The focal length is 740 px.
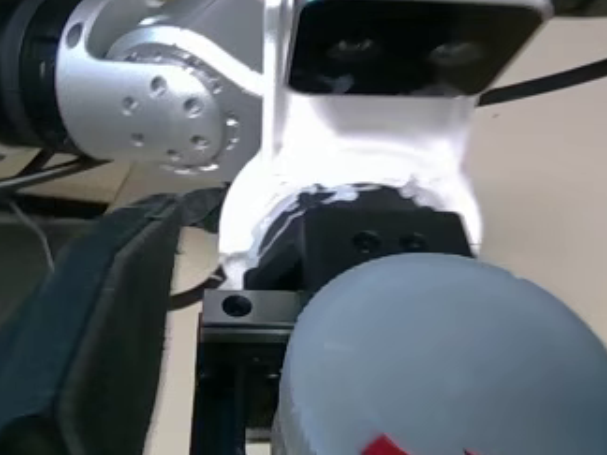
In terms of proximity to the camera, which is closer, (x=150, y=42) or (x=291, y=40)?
(x=291, y=40)

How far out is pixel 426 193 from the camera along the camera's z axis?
0.192 meters

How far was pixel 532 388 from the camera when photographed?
4.40 inches

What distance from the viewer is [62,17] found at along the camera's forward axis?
0.832 ft

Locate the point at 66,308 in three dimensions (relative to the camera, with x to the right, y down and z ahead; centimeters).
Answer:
(-2.9, 1.0, 9.3)

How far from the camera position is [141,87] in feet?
0.798

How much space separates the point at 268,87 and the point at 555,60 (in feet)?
1.613

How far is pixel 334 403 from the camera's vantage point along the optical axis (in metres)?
0.108

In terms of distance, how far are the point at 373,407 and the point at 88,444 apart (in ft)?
0.133

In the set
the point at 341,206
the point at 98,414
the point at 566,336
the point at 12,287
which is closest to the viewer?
the point at 98,414

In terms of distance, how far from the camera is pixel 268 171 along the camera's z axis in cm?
19.5

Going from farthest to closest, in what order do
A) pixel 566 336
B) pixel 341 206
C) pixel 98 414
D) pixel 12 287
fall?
pixel 12 287, pixel 341 206, pixel 566 336, pixel 98 414

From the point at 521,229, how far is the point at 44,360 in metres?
0.389

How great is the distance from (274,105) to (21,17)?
0.413ft

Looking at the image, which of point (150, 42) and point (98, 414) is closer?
point (98, 414)

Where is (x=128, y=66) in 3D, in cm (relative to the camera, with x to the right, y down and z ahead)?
(-5.8, -5.3, 24.2)

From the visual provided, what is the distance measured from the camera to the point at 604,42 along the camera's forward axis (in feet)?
2.103

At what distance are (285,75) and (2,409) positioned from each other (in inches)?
4.05

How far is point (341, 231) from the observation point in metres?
0.170

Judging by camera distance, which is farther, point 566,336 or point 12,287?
point 12,287

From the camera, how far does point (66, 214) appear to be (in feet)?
5.231

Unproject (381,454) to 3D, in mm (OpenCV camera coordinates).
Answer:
(10, 30, 101)

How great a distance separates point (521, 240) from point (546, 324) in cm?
32.1
